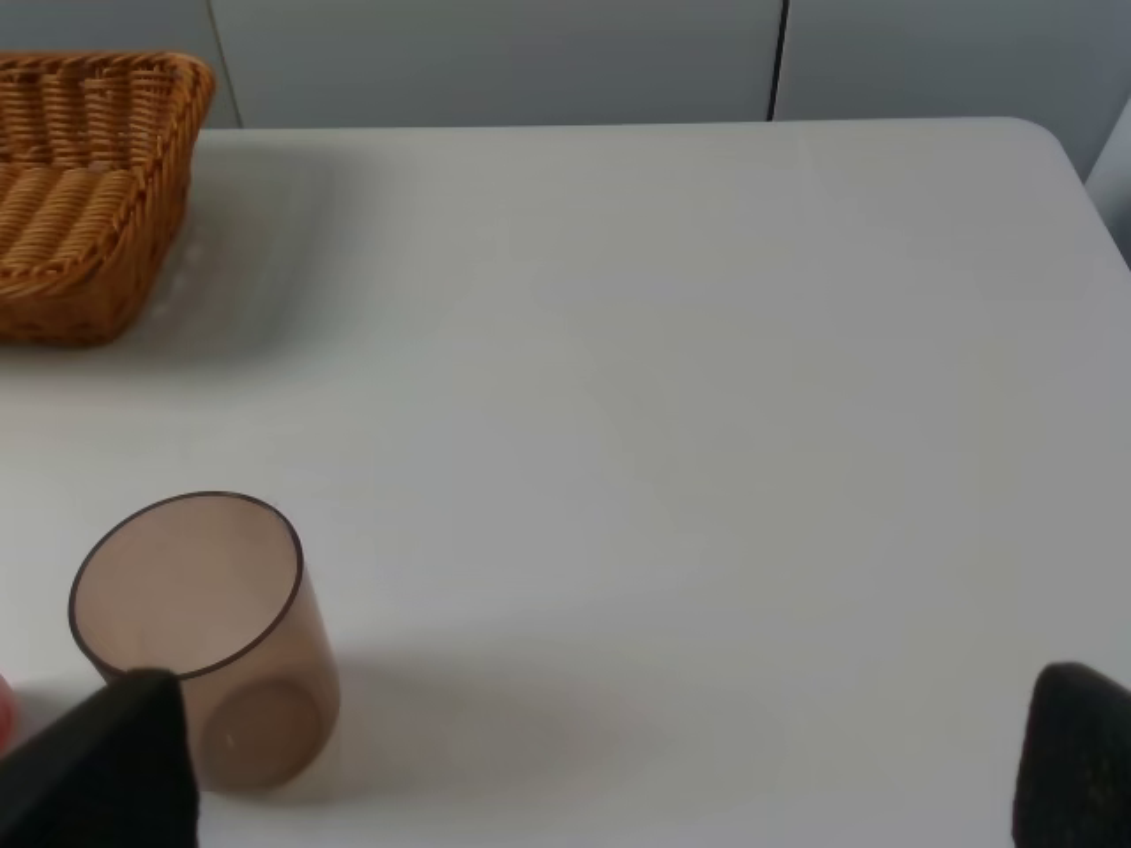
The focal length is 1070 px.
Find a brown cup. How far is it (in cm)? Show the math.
Position in the image: (204, 635)
Edge pixels: (124, 520), (326, 743)
Span in the image = √((326 − 124)² + (743 − 520)²) = 301 px
Actual span ≈ 10.6 cm
Depth = focal length × actual span / span in the image = 1070 × 10.6 / 301 = 37.7 cm
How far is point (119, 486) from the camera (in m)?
0.468
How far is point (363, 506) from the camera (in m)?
0.461
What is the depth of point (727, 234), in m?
0.581
